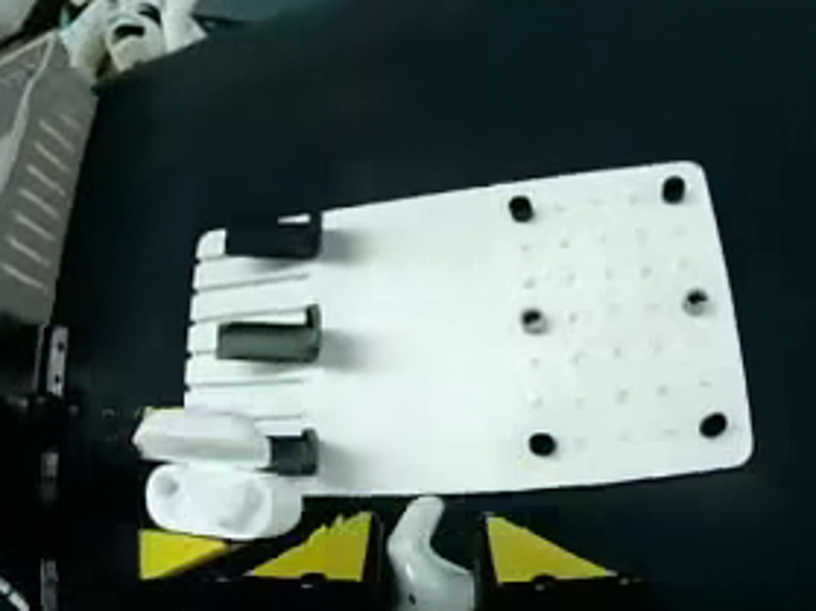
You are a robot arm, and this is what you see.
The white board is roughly sixteen centimetres across.
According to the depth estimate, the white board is thirty centimetres from the camera.
